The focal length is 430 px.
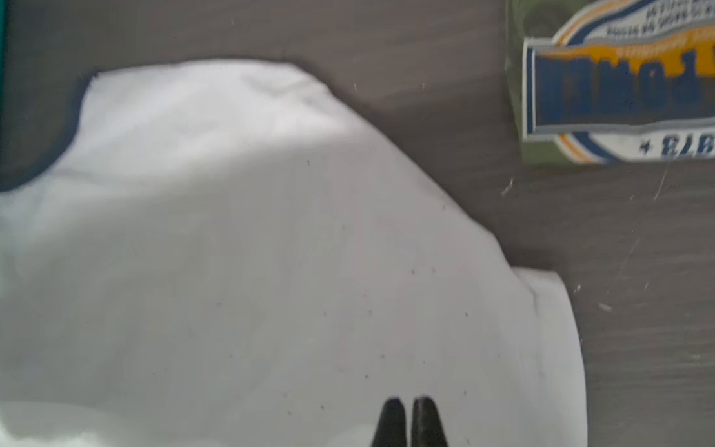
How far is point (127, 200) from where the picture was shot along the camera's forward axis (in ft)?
1.39

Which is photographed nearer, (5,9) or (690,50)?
(690,50)

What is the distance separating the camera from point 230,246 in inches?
14.60

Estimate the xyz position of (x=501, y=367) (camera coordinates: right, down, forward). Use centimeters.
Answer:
(9.2, 8.4, 27.5)

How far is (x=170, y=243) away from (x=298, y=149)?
5.45 inches

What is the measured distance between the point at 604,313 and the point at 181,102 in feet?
1.22

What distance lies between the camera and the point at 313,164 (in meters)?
0.34

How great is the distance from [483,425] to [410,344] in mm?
65

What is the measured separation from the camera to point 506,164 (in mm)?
276

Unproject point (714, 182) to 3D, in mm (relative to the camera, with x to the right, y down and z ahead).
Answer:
(207, -21, 223)

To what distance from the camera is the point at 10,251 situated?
1.596ft

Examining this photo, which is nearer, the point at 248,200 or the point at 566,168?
the point at 566,168

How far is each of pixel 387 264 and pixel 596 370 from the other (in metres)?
0.14

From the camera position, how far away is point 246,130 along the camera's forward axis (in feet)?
1.21

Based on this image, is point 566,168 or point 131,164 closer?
point 566,168

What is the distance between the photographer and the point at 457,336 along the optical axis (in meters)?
0.29

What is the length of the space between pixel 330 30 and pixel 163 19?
18.0 cm

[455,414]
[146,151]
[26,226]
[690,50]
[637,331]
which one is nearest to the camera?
[690,50]

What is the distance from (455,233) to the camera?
0.29 metres

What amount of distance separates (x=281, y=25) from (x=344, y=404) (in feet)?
0.92

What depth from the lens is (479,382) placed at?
0.28 metres

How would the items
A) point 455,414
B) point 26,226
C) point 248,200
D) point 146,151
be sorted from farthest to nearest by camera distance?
point 26,226 → point 146,151 → point 248,200 → point 455,414

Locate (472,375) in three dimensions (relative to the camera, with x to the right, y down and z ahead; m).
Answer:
(0.075, 0.090, 0.283)
